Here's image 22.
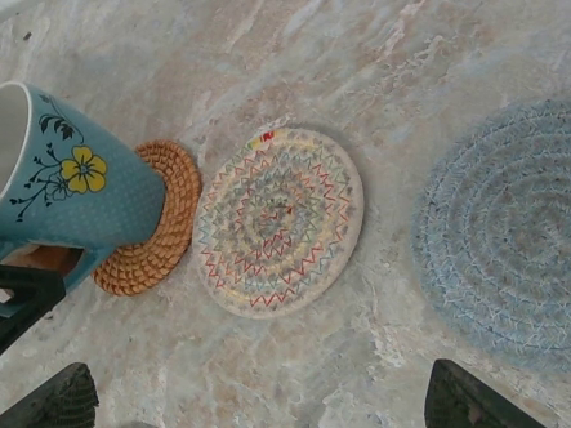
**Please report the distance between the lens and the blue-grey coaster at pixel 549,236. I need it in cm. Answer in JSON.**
{"estimate_cm": 19.9}

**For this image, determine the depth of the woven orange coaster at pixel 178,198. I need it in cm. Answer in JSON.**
{"estimate_cm": 31.6}

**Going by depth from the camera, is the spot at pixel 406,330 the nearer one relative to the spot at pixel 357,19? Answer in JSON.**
{"estimate": true}

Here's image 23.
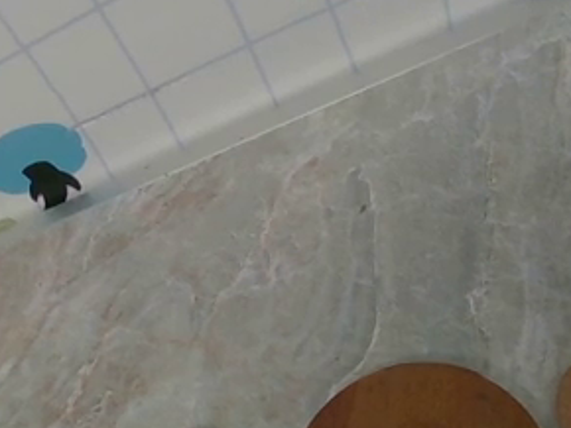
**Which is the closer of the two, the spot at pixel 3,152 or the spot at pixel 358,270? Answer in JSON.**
{"estimate": "spot at pixel 358,270"}

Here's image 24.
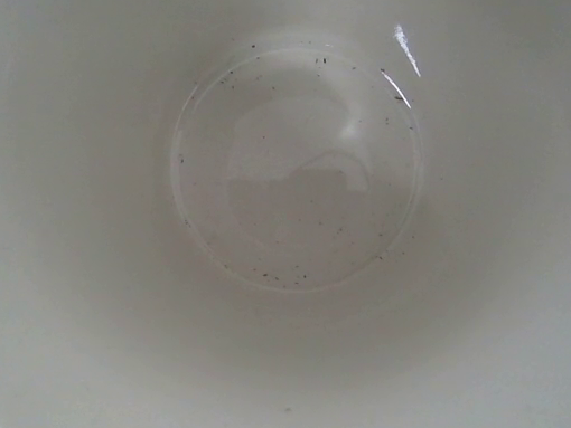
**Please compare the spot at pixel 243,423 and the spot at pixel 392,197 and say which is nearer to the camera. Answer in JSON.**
{"estimate": "spot at pixel 243,423"}

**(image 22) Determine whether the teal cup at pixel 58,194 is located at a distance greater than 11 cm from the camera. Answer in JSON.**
{"estimate": true}

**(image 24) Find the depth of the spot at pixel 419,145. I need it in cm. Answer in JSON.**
{"estimate_cm": 12.2}

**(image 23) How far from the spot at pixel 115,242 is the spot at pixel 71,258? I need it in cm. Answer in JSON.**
{"estimate_cm": 3.4}

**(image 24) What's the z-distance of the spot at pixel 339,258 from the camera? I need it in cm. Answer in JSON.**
{"estimate_cm": 12.2}

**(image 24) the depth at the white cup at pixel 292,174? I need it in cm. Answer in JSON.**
{"estimate_cm": 12.3}

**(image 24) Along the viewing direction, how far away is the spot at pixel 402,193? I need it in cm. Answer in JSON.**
{"estimate_cm": 12.2}

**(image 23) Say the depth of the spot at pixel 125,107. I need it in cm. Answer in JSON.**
{"estimate_cm": 55.4}

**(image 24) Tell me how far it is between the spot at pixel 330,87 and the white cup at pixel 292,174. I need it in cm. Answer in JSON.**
{"estimate_cm": 2.6}

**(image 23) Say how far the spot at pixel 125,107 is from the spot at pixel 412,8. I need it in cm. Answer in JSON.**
{"estimate_cm": 21.1}

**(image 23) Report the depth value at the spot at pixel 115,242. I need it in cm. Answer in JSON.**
{"estimate_cm": 51.3}

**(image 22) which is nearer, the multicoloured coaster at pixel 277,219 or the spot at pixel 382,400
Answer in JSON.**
{"estimate": "spot at pixel 382,400"}

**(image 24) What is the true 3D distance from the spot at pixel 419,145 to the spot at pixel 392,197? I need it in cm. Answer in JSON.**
{"estimate_cm": 1.6}

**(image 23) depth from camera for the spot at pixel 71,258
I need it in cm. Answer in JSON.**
{"estimate_cm": 51.9}

